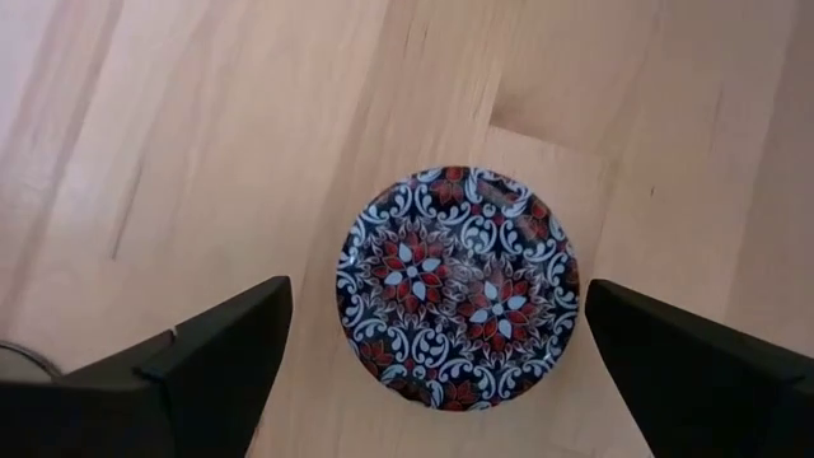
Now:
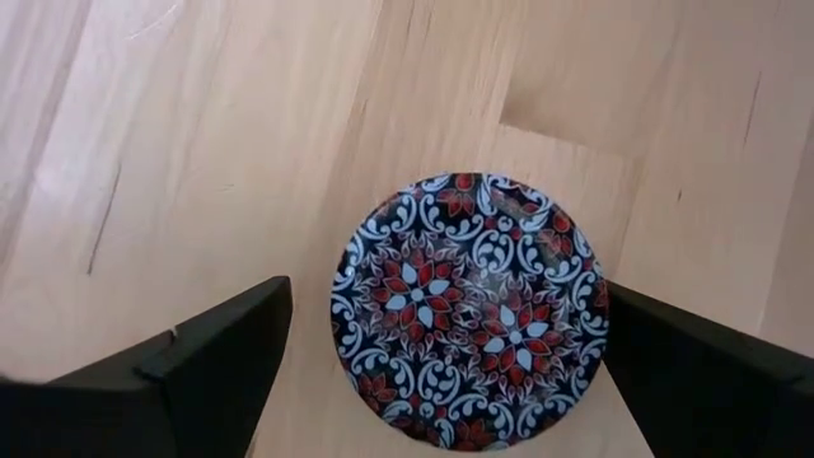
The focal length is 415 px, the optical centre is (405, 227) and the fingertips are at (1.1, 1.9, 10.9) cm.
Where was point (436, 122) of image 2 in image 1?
[432, 123]
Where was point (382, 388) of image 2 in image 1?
[380, 353]
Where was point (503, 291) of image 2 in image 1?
[487, 269]
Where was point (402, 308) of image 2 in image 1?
[399, 283]
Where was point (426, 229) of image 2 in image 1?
[420, 215]
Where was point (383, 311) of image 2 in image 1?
[382, 285]
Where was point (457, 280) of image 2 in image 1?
[447, 259]
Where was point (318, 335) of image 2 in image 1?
[323, 310]
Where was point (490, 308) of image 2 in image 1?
[475, 283]
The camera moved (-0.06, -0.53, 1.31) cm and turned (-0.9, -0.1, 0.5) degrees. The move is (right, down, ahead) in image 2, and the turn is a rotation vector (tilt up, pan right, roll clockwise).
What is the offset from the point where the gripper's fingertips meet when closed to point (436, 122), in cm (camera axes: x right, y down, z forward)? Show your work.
In image 1: (432, 123)
Lens distortion: small
Without the rotation = (432, 123) rotated by (0.9, 0.1, -0.5) degrees = (432, 116)
Parallax in y = 116 - 122 = -6 px, too small to triangulate
Depth by eye ≈ 13.2 cm
Right of the camera = (x - centre x) × depth / focal length = (436 - 405) × 13.2 / 415 = 1.0 cm
Down from the camera = (y - centre y) × depth / focal length = (122 - 227) × 13.2 / 415 = -3.3 cm
Offset = (right, down, depth) - fingertips = (1.0, -3.3, 13.2) - (1.1, 1.9, 10.9) = (-0.1, -5.2, 2.3) cm
Between the fingers? no
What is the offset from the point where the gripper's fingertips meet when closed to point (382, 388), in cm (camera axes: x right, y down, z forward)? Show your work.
In image 1: (380, 353)
Lens distortion: small
Without the rotation = (380, 353) rotated by (0.9, 0.1, -0.5) degrees = (382, 346)
Parallax in y = 346 - 388 = -42 px
Pixels from centre = 346 - 227 = 119 px
Depth = (focal length × move down - pixels from centre × move ahead) / parallax = (415 × (-0.53) - 119 × 1.31) / (-42) = (-219.95 - 155.89) / (-42) = -375.84 / (-42) = 8.9 cm
Right of the camera = (x - centre x) × depth / focal length = (382 - 405) × 8.9 / 415 = -0.5 cm
Down from the camera = (y - centre y) × depth / focal length = (388 - 227) × 8.9 / 415 = 3.5 cm
Offset = (right, down, depth) - fingertips = (-0.5, 3.5, 8.9) - (1.1, 1.9, 10.9) = (-1.6, 1.6, -2.0) cm
Between the fingers? yes
